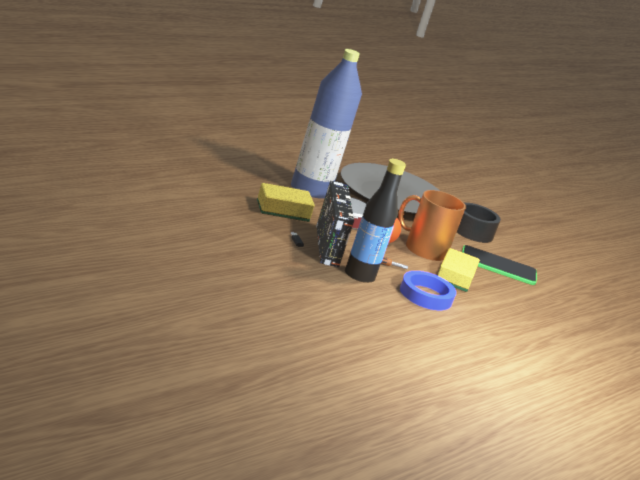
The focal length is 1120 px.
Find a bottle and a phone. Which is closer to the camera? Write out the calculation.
Bottle: pixel (375, 227), depth ≈ 199.9 cm
Phone: pixel (502, 265), depth ≈ 227.9 cm
Compare the depths: 199.9 < 227.9
Closer: bottle
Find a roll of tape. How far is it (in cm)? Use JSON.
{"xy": [478, 223], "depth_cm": 235.9}
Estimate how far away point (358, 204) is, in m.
2.283
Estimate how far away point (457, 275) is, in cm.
212.5
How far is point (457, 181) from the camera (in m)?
2.688
